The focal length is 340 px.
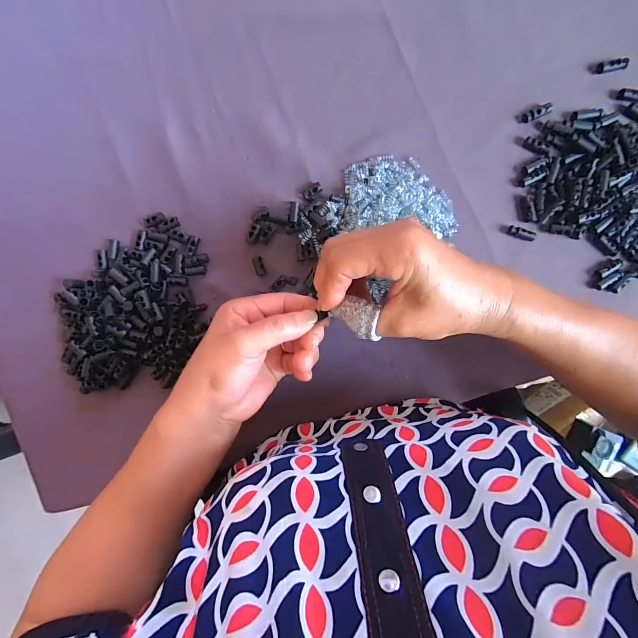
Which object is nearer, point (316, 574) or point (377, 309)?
point (316, 574)

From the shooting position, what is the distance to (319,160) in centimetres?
31.3

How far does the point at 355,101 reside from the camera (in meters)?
0.31

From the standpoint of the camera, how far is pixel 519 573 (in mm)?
159

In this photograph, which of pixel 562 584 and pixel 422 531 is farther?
pixel 422 531

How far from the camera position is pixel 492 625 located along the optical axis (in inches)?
5.89

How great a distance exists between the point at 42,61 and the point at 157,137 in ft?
0.41

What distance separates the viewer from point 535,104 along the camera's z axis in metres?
0.31

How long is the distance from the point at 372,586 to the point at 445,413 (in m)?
0.14

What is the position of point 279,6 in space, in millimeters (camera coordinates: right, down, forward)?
(-35, -279, 300)

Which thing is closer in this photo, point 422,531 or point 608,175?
point 422,531

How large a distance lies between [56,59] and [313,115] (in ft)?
0.79

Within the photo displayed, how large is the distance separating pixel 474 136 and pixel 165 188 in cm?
29.5

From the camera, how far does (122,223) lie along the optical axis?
321 millimetres

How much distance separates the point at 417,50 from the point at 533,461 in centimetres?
34.9

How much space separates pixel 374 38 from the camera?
30.4 centimetres

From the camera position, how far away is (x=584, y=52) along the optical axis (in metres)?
0.31

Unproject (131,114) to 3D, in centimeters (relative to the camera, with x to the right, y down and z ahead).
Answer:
(-17.3, -18.9, 31.1)

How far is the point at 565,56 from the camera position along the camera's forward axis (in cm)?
30.8

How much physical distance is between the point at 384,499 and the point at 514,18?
0.42 metres

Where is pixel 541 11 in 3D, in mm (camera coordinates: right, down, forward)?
(204, -282, 308)

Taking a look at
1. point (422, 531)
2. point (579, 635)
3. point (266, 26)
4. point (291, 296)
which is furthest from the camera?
point (266, 26)

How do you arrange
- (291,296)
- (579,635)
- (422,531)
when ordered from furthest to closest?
(291,296) → (422,531) → (579,635)
